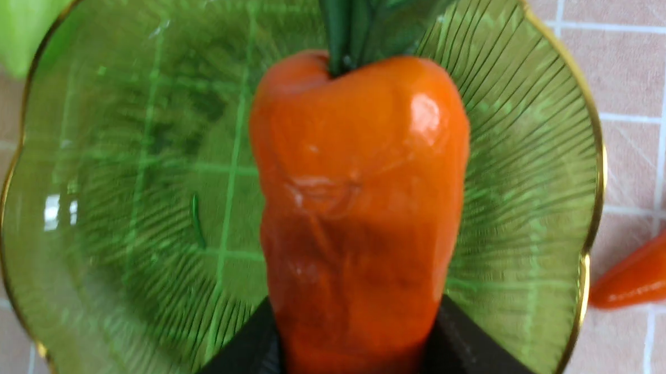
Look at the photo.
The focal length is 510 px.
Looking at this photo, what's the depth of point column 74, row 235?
About 0.234m from the camera.
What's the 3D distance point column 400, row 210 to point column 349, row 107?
About 0.017m apart.
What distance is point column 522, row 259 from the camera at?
I'd say 0.207m.
